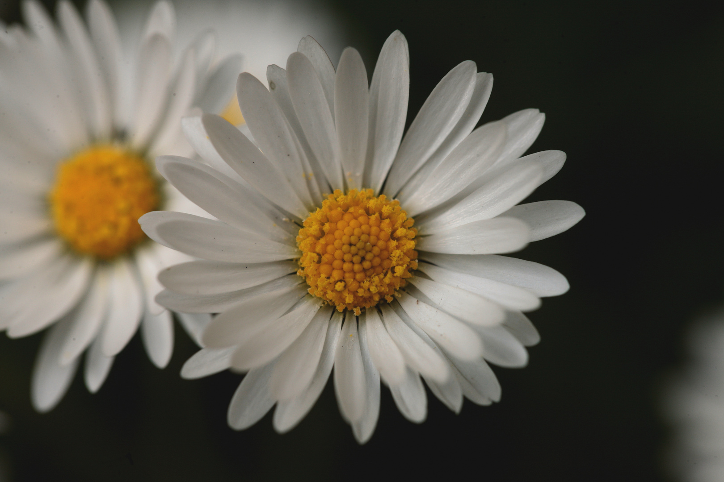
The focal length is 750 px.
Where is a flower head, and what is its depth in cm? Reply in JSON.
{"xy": [360, 238], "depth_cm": 4.2}
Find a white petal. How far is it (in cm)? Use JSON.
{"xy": [387, 108], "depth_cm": 4.1}
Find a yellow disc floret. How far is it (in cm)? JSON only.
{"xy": [356, 250], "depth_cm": 4.2}
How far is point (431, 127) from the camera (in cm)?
4.1
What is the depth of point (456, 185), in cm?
4.1
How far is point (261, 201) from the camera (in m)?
0.042
